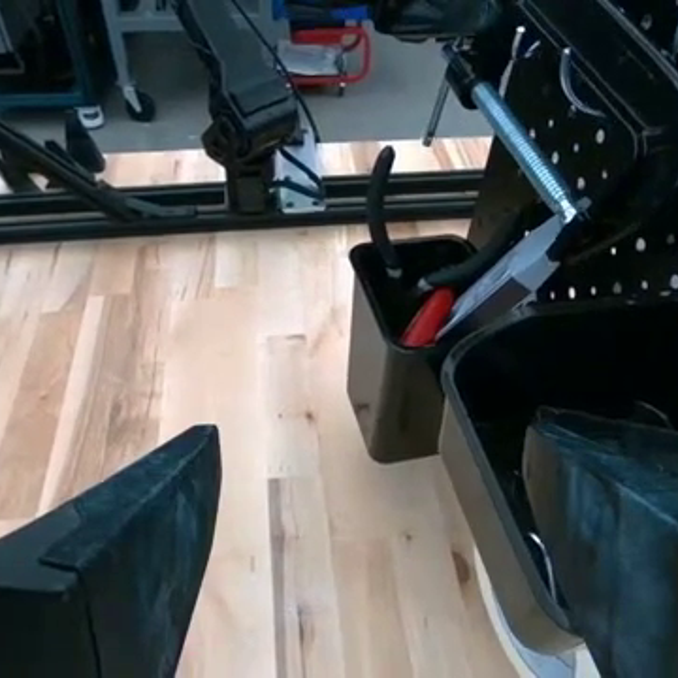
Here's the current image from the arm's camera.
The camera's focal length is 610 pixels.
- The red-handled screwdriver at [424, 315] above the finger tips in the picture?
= yes
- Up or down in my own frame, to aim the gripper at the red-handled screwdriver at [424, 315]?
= down
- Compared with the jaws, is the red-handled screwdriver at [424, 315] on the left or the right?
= right
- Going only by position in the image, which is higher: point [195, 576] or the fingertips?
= the fingertips
